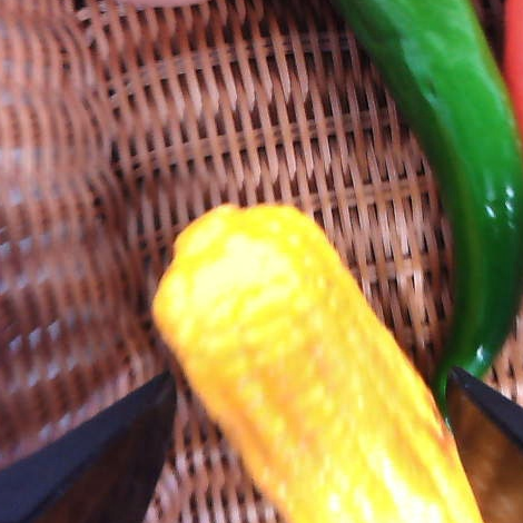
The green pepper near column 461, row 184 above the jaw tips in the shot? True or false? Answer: true
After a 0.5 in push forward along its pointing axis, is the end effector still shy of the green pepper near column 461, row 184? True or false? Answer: true
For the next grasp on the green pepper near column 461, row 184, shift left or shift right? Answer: right
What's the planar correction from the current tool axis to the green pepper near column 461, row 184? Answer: right by 3.8 cm and up by 4.4 cm
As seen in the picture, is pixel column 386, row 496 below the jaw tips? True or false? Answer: true
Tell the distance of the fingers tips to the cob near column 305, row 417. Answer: ~1.5 cm
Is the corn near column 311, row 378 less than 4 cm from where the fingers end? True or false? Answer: true
